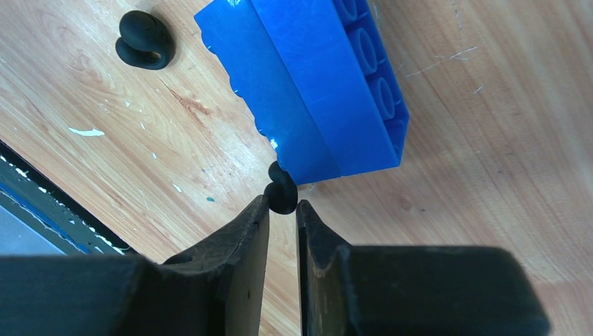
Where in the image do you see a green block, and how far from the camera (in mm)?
green block not found
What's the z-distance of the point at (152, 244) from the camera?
268 millimeters
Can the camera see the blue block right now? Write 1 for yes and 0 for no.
1
